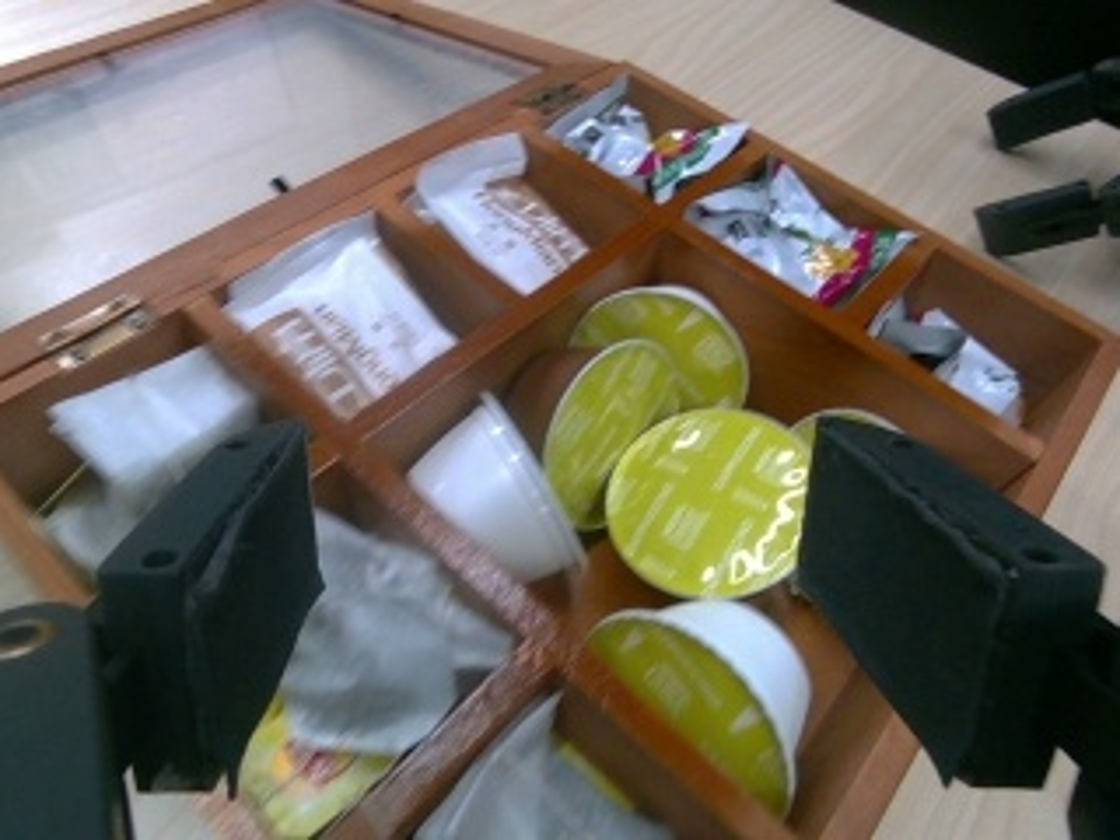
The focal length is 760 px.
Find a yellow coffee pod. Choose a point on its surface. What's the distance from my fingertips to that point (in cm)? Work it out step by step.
Where the fingertips would meet: pixel (551, 470), depth ≈ 11.4 cm
Yellow coffee pod: pixel (663, 313), depth ≈ 21.5 cm
Forward = object depth - fingertip depth = 21.5 - 11.4 = 10.1 cm
Right of the fingertips ≈ 4.0 cm
Down from the fingertips ≈ -3.8 cm
Distance = √(forward² + right² + down²) = √(10.1² + 4.0² + (-3.8)²) = 11.5 cm
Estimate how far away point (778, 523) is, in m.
0.183
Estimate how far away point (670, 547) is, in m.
0.188
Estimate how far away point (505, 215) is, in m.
0.242
